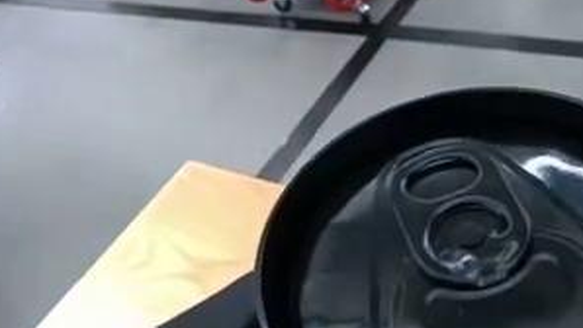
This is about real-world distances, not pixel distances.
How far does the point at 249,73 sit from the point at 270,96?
156 mm

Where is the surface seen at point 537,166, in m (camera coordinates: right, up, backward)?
(0.034, 0.000, -0.084)

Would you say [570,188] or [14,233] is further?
[14,233]

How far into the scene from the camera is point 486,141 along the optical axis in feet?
0.29

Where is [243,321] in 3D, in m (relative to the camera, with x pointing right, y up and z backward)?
(-0.006, -0.020, -0.080)

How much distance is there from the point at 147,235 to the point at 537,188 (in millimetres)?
273

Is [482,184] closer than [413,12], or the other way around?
[482,184]

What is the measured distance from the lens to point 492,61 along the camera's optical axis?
162.5 centimetres

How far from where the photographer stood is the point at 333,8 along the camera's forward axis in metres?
2.04

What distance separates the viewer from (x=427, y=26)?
72.44 inches

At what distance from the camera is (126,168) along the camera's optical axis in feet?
5.88

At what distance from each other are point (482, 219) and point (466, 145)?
0.01 meters

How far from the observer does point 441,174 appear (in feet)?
0.28

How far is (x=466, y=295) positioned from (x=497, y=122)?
0.03 meters

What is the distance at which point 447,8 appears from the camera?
6.141 ft

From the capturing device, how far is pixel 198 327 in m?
0.08

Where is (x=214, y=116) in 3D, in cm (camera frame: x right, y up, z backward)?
(-20.6, 13.4, -183.3)

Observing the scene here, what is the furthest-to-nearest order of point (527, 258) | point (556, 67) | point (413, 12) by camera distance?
point (413, 12)
point (556, 67)
point (527, 258)

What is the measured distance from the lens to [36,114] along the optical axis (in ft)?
7.06

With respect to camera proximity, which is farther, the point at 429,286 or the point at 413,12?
the point at 413,12

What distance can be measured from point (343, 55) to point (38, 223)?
92.5cm

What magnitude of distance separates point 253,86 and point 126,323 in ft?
5.27

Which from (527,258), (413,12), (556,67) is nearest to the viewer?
(527,258)
